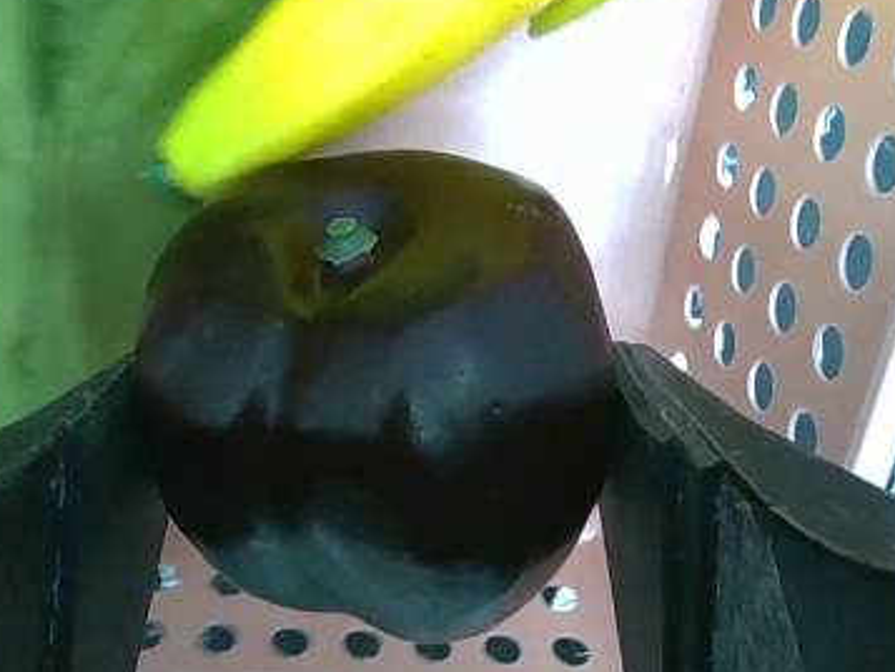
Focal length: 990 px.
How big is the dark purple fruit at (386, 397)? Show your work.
True span ≈ 5.8 cm
Endpoints: (139, 397), (615, 397)
Apparent span = 615 − 139 = 476 px
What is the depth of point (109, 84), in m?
0.146
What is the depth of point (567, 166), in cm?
19.8
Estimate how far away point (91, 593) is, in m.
0.103
